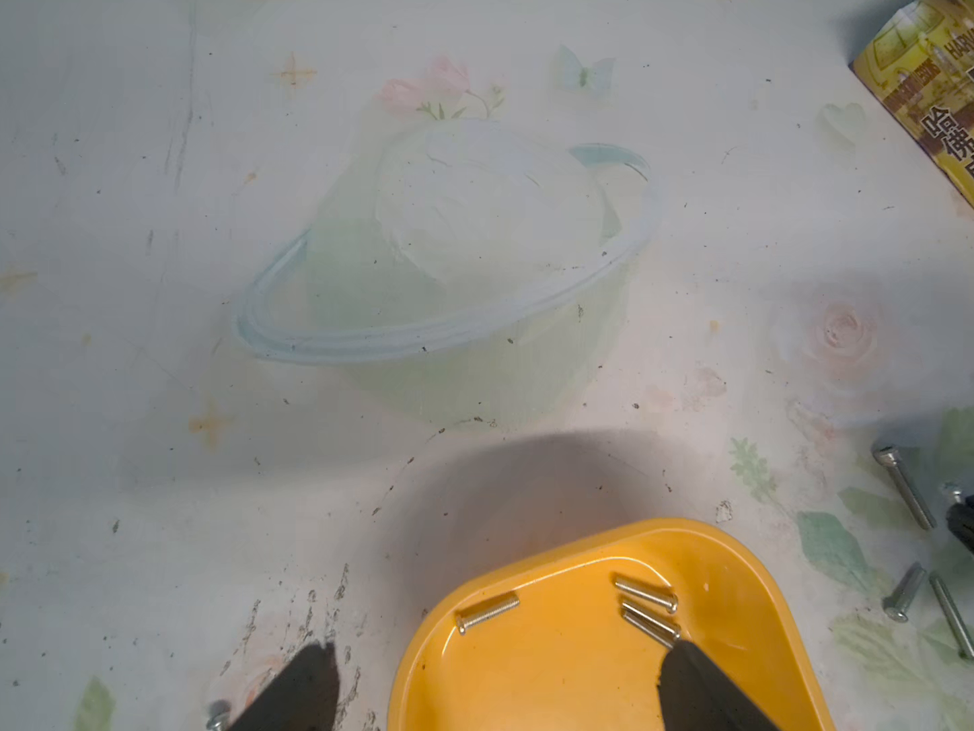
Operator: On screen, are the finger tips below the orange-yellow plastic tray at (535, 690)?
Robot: No.
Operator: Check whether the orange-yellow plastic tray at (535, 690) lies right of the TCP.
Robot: Yes
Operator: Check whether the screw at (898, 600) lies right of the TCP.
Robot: Yes
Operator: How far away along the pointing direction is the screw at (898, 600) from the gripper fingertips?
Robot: It's 0.117 m.
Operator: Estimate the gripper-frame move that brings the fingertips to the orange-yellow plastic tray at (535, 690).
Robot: Go 0.020 m to the right, 0.138 m down and 0.076 m forward.
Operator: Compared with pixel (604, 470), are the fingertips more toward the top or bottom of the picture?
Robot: The fingertips are closer to the bottom edge than pixel (604, 470).
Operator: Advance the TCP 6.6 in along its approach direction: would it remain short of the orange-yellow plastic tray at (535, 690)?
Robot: No
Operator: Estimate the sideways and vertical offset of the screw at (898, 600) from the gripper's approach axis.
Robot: To line the gripper up with the screw at (898, 600) in its own frame, it should move 0.229 m to the right and 0.127 m down.
